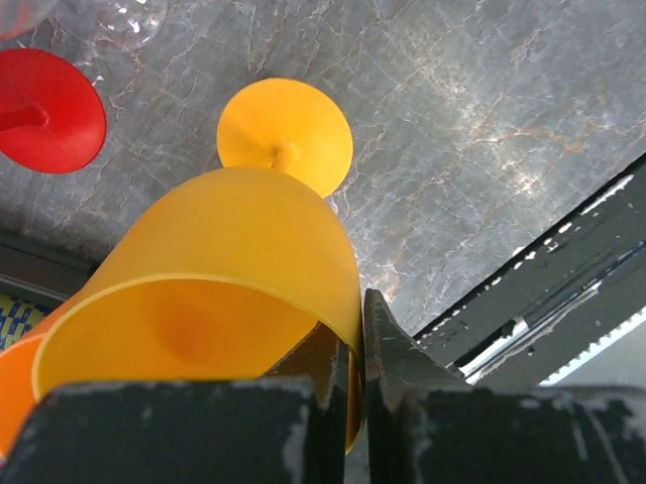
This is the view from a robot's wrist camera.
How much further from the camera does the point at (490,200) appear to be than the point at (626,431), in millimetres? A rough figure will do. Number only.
282
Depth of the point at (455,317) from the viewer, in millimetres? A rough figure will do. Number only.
349
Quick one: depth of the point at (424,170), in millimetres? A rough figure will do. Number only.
304
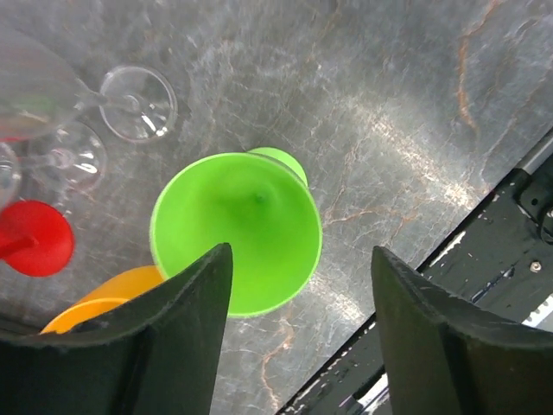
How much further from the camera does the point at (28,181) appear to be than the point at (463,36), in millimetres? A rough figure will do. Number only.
54
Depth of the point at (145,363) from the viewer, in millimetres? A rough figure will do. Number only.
69
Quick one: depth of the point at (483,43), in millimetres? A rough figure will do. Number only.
307
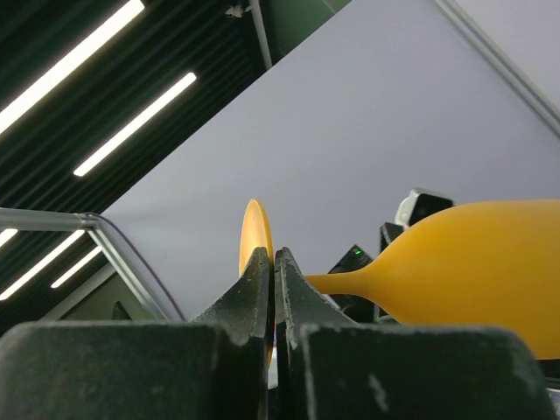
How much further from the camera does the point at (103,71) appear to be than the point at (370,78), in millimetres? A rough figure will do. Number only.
1228
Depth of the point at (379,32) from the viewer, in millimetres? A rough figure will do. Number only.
928
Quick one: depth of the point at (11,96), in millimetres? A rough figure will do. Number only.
1856
